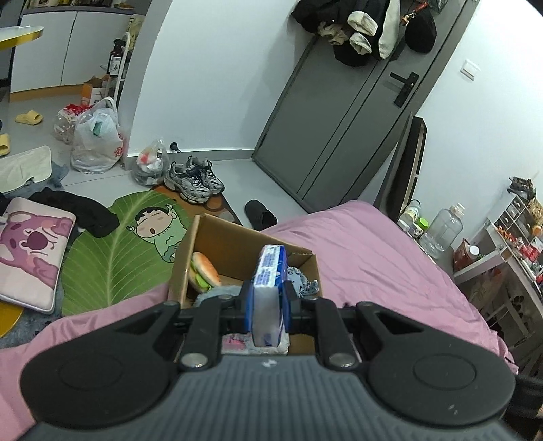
Q1. Say how far the blue tissue pack at column 267, row 291 is from the cardboard box at column 217, row 237. In meters, please. Tell me briefly.
A1. It's about 0.17 metres.

Q2. Which is farther out, the cardboard box at column 217, row 237 or the spot at column 439, row 299? Tell me briefly.
A2. The spot at column 439, row 299 is further.

Q3. I'm wondering how far the spot at column 283, row 220 is from the spot at column 97, row 361. In meters, please. Tell me briefly.
A3. They're about 1.35 metres apart.

Q4. The blue tissue pack at column 267, row 291 is how far from the camera? In meters, please. Tell me briefly.
A4. 0.13 metres, roughly.

